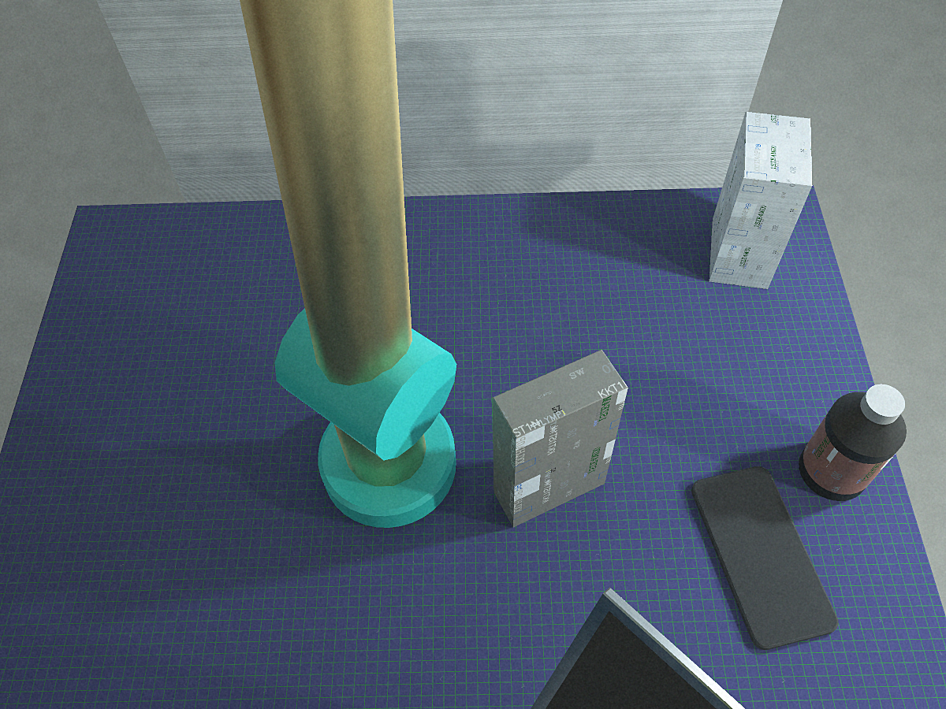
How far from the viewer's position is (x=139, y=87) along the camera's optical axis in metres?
1.214

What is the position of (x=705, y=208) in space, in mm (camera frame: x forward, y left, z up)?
(980, -263, 165)

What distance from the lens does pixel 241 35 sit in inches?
45.06

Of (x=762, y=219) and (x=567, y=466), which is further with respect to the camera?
(x=762, y=219)

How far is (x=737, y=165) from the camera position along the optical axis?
0.841m

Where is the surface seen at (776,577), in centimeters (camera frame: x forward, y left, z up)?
(74.1, -25.9, -19.1)

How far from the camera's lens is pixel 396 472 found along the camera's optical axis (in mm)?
750

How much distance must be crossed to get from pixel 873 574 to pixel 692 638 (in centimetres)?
17.1

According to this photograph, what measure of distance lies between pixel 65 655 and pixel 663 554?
0.517 m

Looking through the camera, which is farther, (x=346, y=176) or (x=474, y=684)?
(x=474, y=684)

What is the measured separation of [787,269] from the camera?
930 millimetres

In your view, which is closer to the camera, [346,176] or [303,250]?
[346,176]

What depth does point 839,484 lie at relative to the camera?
29.95 inches

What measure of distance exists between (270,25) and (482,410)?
505mm

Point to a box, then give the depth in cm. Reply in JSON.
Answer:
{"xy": [556, 436], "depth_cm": 66.4}

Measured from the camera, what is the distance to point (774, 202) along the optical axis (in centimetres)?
81.1

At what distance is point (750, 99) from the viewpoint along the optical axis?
1.246 m

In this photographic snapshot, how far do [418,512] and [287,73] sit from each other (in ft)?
1.477
